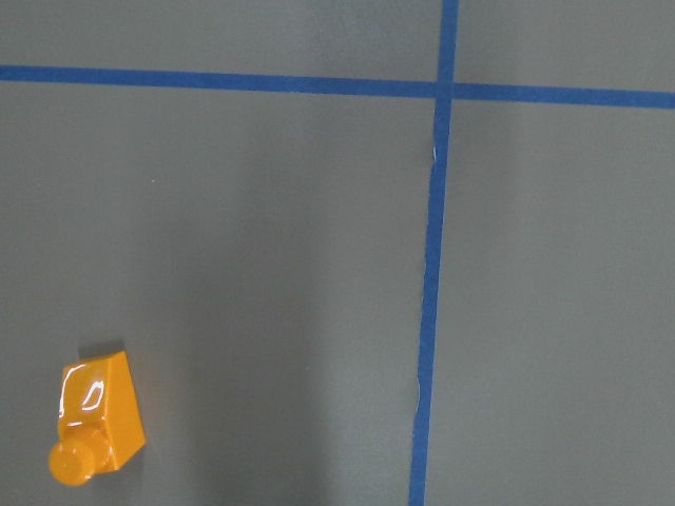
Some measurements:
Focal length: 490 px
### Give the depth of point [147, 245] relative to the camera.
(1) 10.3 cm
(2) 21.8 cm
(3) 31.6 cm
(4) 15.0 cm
(3)

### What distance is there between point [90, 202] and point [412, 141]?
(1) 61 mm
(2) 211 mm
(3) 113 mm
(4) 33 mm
(2)

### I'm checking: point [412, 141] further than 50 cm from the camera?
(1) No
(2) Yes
(1)

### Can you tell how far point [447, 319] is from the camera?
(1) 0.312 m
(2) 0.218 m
(1)

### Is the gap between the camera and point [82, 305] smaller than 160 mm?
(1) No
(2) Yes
(1)

